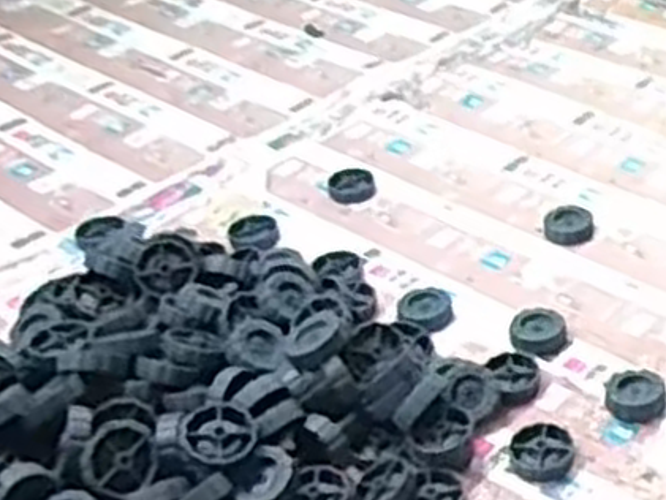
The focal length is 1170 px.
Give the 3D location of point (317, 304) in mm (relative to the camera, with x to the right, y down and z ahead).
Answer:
(-9, 36, 799)

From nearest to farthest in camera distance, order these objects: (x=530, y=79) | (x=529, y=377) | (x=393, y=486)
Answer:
(x=393, y=486) < (x=529, y=377) < (x=530, y=79)

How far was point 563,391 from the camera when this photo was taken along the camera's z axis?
2.495 ft

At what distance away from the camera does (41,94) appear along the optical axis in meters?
1.354

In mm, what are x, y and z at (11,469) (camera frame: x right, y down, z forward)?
(-174, 122, 703)

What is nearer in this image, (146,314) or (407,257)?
(146,314)

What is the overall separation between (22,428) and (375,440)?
0.671 ft

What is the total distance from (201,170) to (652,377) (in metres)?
0.526

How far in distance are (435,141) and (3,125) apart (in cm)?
46.5

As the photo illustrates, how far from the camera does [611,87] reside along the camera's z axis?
1.120 meters

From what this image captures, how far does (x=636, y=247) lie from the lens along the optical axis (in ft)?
2.896

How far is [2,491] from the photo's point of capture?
692mm

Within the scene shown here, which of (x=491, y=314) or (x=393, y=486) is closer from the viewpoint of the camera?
(x=393, y=486)

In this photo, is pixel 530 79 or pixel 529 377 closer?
pixel 529 377

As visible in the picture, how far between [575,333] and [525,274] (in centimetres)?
8.9

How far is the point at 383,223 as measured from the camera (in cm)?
98.1

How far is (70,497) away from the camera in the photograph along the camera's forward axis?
2.279 ft

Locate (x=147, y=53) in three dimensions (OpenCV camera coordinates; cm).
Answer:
(-20.3, -22.3, 138.6)

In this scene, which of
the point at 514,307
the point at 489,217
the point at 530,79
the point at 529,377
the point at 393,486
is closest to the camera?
the point at 393,486

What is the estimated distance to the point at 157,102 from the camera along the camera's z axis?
1.256 m

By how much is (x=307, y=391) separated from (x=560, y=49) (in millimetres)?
621

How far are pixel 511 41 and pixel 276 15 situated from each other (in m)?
0.312

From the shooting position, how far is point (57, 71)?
55.06 inches
